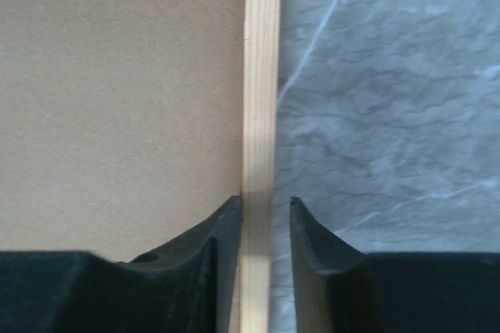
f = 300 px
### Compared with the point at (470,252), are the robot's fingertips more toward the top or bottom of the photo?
top

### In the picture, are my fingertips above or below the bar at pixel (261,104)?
below

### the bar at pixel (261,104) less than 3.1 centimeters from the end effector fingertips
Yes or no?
no

